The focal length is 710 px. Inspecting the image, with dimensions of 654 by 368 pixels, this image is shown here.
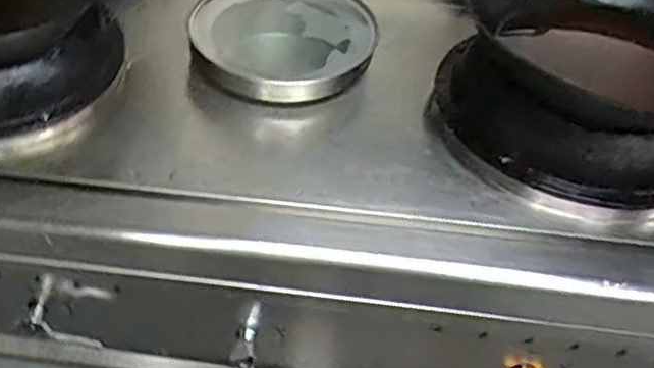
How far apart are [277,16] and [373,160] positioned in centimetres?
37.2

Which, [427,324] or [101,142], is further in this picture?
[101,142]

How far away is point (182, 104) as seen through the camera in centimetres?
117.2

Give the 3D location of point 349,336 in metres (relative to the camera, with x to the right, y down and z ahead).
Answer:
(0.028, 0.218, 1.031)

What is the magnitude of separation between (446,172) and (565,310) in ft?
0.864

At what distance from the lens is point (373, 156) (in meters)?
1.140

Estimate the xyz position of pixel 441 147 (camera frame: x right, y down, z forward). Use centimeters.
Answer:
(16.8, -5.5, 115.5)

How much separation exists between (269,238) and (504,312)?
0.313 meters

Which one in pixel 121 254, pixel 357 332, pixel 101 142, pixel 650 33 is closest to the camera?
pixel 121 254

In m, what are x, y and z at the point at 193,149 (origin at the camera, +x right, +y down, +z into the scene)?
(-0.225, -0.058, 1.168)

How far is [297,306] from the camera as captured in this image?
975 millimetres

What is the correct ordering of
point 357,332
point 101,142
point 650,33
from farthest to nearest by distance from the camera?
point 650,33 → point 101,142 → point 357,332

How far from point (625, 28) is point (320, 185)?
0.573 meters

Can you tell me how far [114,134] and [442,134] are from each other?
20.84 inches

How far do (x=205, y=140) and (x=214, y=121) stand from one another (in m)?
0.034

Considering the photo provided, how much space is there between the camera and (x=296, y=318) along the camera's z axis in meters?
1.000

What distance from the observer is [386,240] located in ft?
3.050

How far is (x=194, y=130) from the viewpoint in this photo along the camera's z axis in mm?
1168

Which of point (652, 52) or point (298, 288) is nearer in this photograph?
point (298, 288)

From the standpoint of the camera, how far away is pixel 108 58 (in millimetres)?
1157

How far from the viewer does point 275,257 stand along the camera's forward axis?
90.3 centimetres

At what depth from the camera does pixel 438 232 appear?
0.976 metres
